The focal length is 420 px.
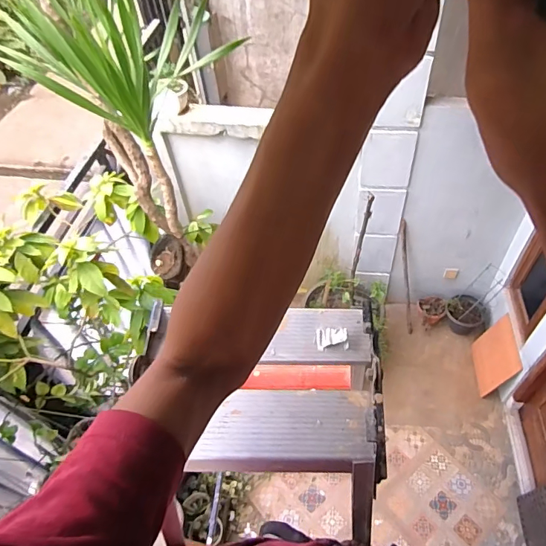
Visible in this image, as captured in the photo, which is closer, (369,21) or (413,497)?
(369,21)

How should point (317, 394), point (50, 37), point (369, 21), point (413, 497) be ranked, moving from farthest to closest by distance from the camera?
point (413, 497) → point (50, 37) → point (317, 394) → point (369, 21)

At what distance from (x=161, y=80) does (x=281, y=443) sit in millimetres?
1264

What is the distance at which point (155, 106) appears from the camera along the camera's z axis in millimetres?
1405

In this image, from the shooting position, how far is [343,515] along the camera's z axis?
2.04 meters

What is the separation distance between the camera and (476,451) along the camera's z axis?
222.7 cm

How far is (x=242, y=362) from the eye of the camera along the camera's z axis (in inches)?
12.93

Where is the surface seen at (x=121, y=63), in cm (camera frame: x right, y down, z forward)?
(-39.5, -55.5, 129.4)

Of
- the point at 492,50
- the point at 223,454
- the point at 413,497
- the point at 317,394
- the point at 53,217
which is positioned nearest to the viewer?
the point at 492,50

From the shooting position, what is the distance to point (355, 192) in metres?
2.39

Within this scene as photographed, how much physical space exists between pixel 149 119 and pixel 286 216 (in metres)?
1.28

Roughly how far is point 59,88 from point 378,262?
201.3 cm

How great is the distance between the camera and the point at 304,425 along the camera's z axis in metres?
0.45

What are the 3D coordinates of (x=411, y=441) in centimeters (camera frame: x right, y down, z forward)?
(82.5, 100.4, 233.9)

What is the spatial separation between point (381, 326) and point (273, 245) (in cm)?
234.8

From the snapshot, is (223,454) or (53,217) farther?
(53,217)

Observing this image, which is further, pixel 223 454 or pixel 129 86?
pixel 129 86

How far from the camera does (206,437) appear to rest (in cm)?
45.1

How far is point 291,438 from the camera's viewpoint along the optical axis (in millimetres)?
446

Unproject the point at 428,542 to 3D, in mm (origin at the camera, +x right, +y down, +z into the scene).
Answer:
(807, 1403, 1974)

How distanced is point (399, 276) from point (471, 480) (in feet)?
4.30

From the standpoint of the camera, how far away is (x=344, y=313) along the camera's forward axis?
0.55 m

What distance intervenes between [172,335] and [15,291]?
4.916 ft
